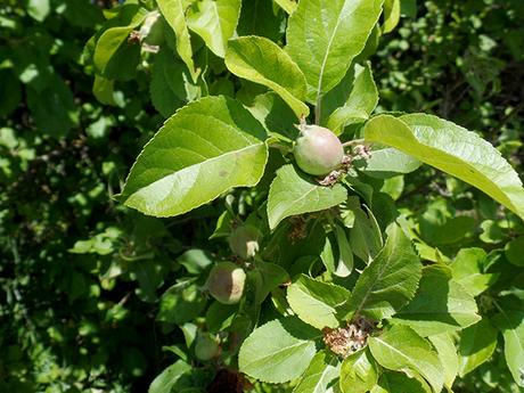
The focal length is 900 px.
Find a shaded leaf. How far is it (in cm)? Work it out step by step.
Pixel: (387, 278)
Endpoints: (367, 314), (408, 238)
Size in pixels = sqrt((408 - 367)^2 + (314 - 238)^2) = 86 px
Real size ≈ 4.0 cm
Depth = focal length * real size / size in pixels = 900 * 4.0 / 86 = 41.9 cm
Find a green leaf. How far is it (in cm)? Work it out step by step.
Pixel: (197, 158)
Endpoints: (124, 203), (256, 121)
Size in pixels = sqrt((256 - 124)^2 + (203 - 121)^2) = 155 px
Real size ≈ 6.8 cm
Depth = focal length * real size / size in pixels = 900 * 6.8 / 155 = 39.5 cm
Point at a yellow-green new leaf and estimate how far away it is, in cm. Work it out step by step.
Pixel: (268, 70)
Endpoints: (230, 40), (309, 109)
Size in pixels = sqrt((309 - 230)^2 + (109 - 40)^2) = 105 px
Real size ≈ 4.7 cm
Depth = focal length * real size / size in pixels = 900 * 4.7 / 105 = 40.3 cm
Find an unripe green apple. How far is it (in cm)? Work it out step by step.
Pixel: (318, 150)
Endpoints: (300, 128), (333, 169)
Size in pixels = sqrt((333 - 300)^2 + (169 - 128)^2) = 53 px
Real size ≈ 2.3 cm
Depth = focal length * real size / size in pixels = 900 * 2.3 / 53 = 39.1 cm
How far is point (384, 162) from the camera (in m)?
0.427
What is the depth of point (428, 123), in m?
0.399
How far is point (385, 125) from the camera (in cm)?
37.8
